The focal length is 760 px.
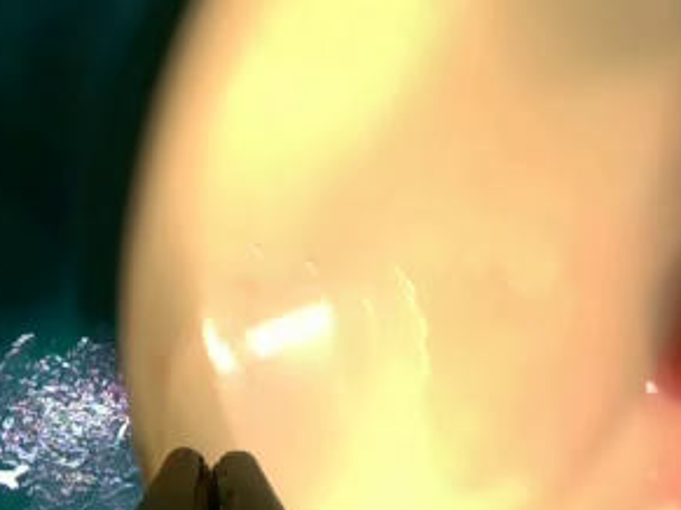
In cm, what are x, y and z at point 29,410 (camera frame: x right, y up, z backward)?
(-4.7, -2.4, -11.0)

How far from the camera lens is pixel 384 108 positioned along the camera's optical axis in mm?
112

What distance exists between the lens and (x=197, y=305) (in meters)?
0.110

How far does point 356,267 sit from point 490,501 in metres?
0.060

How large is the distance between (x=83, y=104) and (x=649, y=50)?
0.089 metres

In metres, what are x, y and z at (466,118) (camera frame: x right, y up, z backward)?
(0.018, 0.021, -0.119)

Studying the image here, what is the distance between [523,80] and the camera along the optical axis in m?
0.121

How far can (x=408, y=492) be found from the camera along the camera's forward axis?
0.140 metres

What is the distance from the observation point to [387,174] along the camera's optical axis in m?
0.116

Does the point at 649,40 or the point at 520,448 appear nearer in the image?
the point at 649,40

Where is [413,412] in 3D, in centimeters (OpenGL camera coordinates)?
(1.2, -2.7, -13.5)

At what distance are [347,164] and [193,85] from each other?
2.6 centimetres

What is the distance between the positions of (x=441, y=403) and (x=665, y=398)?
0.052m

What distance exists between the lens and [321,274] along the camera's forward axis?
0.385ft

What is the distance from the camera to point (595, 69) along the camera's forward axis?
0.412 feet

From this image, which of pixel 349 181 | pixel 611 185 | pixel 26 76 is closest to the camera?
pixel 26 76

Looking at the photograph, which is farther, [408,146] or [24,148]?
[408,146]

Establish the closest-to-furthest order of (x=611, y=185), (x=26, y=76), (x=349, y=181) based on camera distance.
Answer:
1. (x=26, y=76)
2. (x=349, y=181)
3. (x=611, y=185)

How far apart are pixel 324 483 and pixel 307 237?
0.044 meters

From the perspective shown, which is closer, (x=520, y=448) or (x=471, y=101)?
(x=471, y=101)

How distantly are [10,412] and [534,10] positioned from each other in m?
0.099

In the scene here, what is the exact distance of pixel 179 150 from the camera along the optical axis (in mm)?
101

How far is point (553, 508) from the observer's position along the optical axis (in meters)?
0.161
